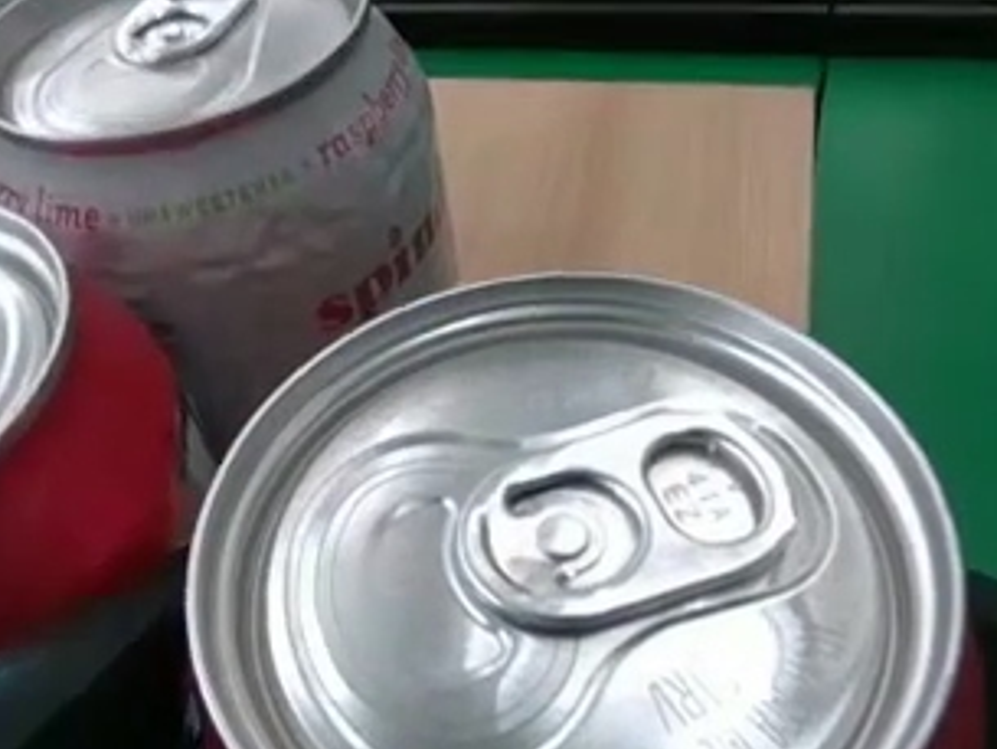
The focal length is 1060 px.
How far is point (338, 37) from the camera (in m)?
0.13
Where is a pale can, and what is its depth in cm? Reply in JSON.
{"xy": [214, 155], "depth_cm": 12.3}
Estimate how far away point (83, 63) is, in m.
0.14
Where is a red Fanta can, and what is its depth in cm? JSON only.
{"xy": [576, 678], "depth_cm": 6.8}
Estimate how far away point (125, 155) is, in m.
0.12
